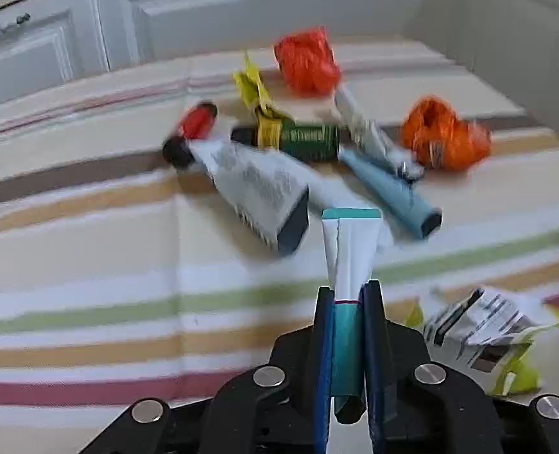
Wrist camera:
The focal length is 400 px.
Input: Estimate the camera's range to the crumpled wrapper at column 490, row 329. Answer in m. Leave out the unit.
Output: 0.118
Input: What's the camera's distance to the point at column 140, row 43 in m? Leave out the unit.
Output: 0.683
Input: nearer the camera? the point at column 210, row 134 or the point at column 405, row 297
Output: point at column 405, row 297
